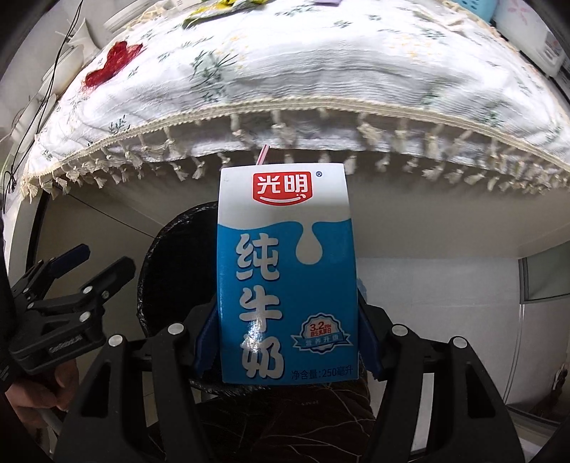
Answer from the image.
1. Estimate the camera's range to pixel (170,337). Give it in inches. Return JSON.
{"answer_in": 2.6}
2. How far off is pixel (332,148) from pixel (208,363)? Give it in inches. Return JSON.
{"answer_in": 6.8}
3. Of pixel (217,326) and pixel (130,134), which has the smaller depth? Return JSON.
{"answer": "pixel (217,326)"}
